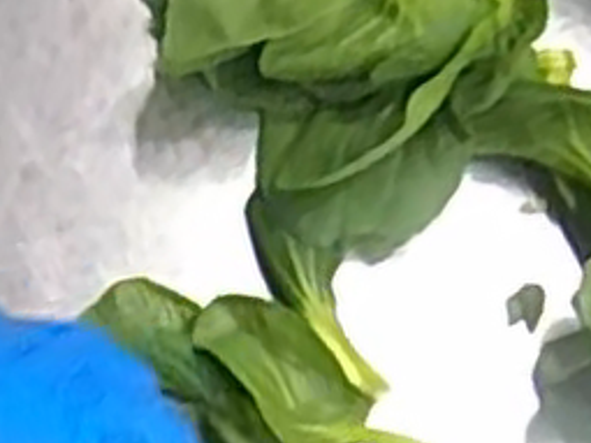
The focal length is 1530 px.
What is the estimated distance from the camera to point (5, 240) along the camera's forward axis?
472 mm

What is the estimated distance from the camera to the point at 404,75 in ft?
1.491

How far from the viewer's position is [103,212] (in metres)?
0.477

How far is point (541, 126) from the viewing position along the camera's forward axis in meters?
0.471

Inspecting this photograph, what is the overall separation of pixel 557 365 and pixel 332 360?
6.8cm

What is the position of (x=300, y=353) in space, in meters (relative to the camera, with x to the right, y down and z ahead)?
(0.001, 0.039, 0.452)

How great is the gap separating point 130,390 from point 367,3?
0.538 ft

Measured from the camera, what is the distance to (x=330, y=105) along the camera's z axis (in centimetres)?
48.4

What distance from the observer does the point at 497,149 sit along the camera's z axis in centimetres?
48.4

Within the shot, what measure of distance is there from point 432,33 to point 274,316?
9.6 centimetres

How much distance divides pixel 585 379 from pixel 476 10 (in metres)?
0.113

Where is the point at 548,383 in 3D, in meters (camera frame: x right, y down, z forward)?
(0.075, 0.048, 0.459)

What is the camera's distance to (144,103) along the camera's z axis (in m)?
0.494

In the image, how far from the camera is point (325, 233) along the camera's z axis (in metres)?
0.466

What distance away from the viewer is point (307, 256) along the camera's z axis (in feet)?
1.530

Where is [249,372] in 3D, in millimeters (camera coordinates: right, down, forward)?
(-14, 44, 452)
